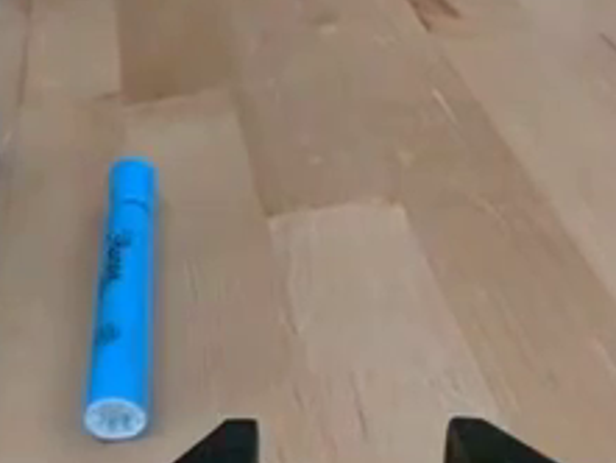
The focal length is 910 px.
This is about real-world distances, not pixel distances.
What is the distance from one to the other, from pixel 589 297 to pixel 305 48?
0.656 feet

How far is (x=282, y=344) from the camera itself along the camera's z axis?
0.270 meters

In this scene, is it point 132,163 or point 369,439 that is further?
point 132,163

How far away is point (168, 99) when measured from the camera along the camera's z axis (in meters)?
0.396

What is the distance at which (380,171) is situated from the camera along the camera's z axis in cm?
33.6

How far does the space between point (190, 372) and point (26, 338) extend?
0.059m

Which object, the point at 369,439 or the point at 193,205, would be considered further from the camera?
the point at 193,205

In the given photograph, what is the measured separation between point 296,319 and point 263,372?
0.023 metres

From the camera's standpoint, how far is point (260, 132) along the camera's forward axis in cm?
36.7

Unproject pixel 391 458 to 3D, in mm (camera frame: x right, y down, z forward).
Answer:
(21, 59, 231)

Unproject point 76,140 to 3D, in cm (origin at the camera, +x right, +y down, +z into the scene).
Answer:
(-9.7, -3.7, 37.7)

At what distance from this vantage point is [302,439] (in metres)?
0.239

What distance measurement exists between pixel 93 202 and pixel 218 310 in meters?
0.084

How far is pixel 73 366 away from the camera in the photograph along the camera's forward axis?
0.889 feet

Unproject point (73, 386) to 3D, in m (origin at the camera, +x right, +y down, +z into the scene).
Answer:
(-0.070, 0.046, 0.264)

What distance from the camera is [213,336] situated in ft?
0.903

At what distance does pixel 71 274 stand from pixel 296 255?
7.8 centimetres

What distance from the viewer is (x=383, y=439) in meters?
0.237

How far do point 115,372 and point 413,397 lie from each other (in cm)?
8.2

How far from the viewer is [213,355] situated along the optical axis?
268 mm
